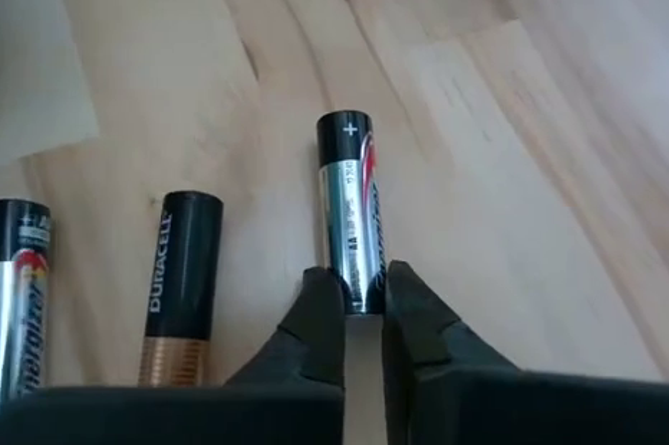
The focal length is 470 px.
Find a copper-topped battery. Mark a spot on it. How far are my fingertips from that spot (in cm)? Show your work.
Where the fingertips would meet: at (338, 291), depth ~ 10.9 cm
Copper-topped battery: at (180, 307), depth ~ 9.7 cm
Forward = object depth - fingertip depth = 9.7 - 10.9 = -1.2 cm
Right of the fingertips ~ -3.4 cm
Down from the fingertips ~ 0.2 cm
Distance = sqrt(forward**2 + right**2 + down**2) = sqrt((-1.2)**2 + (-3.4)**2 + 0.2**2) = 3.6 cm
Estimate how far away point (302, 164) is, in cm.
12.3
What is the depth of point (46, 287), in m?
0.103
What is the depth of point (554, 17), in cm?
14.8
